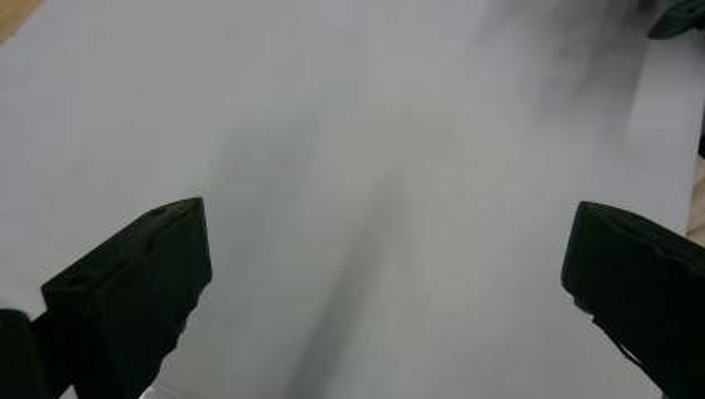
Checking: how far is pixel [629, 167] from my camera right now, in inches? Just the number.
10.0

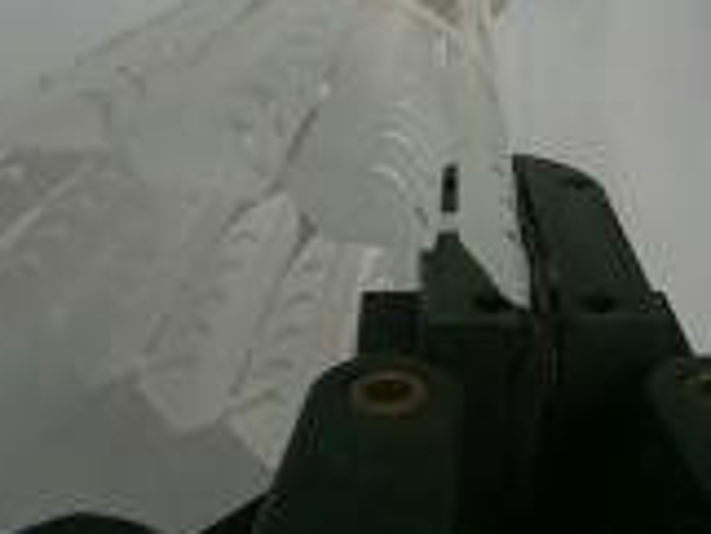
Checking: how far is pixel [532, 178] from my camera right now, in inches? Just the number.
4.5

